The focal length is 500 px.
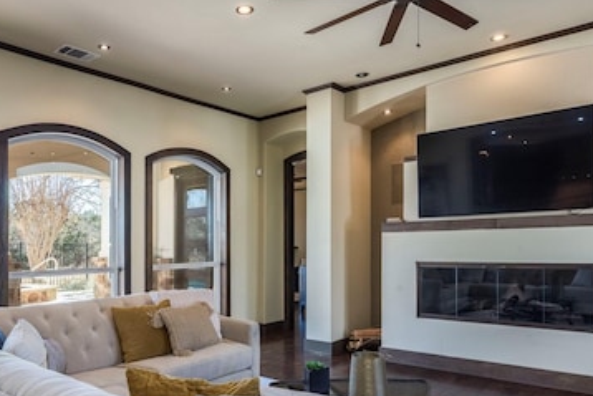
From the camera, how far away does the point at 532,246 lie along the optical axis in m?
4.70

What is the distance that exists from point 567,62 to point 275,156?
3.78 meters

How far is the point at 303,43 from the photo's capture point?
4688 millimetres

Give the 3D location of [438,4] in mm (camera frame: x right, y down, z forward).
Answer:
(883, -1217, 3376)

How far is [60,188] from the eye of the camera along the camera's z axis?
4.92 metres

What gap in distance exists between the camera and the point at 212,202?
6600 millimetres

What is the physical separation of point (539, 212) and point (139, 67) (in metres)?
4.08

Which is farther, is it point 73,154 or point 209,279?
point 209,279

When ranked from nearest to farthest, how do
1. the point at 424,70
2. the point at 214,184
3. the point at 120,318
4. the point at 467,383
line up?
the point at 120,318
the point at 467,383
the point at 424,70
the point at 214,184

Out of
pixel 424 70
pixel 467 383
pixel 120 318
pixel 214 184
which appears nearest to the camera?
pixel 120 318

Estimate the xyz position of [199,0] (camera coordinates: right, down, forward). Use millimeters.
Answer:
(-739, -1460, 3807)

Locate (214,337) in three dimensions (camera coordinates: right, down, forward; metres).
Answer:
(-0.63, 1.07, 3.68)

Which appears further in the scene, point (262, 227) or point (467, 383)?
point (262, 227)

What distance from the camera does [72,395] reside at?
1.28 meters

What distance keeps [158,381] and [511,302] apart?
4.14 meters

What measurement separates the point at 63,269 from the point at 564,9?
16.4 ft

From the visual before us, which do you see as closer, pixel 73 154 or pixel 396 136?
pixel 73 154

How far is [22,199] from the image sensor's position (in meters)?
4.55

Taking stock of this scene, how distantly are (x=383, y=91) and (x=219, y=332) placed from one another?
3407 millimetres

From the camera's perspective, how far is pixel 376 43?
480 centimetres

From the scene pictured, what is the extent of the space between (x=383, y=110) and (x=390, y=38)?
2309 mm

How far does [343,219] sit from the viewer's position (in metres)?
5.99

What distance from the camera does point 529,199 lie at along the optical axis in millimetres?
4757
